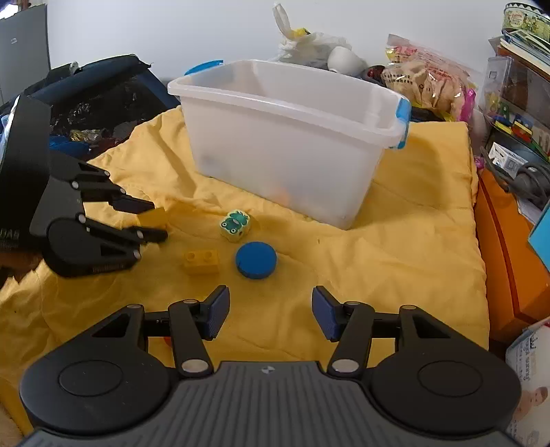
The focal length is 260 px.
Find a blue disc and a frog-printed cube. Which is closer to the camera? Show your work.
Blue disc: at (256, 264), depth ≈ 23.1 cm
Frog-printed cube: at (235, 222), depth ≈ 25.7 cm
Depths: 23.1 < 25.7
Closer: blue disc
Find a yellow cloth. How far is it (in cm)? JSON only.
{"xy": [395, 240], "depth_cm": 27.4}
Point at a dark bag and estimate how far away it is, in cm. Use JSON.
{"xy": [93, 96], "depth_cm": 42.5}
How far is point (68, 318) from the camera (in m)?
0.17
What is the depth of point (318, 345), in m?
0.18
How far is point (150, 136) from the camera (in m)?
0.38
